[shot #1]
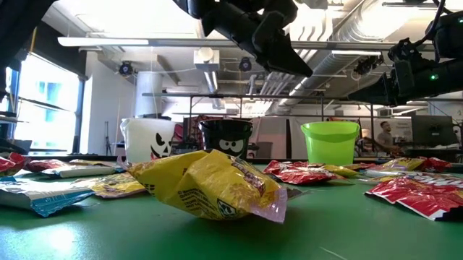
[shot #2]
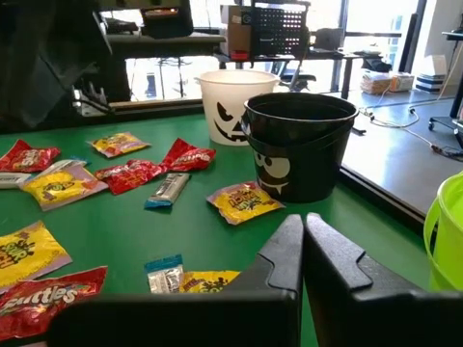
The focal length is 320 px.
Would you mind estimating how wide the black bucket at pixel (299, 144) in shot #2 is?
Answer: Roughly 12.1 cm.
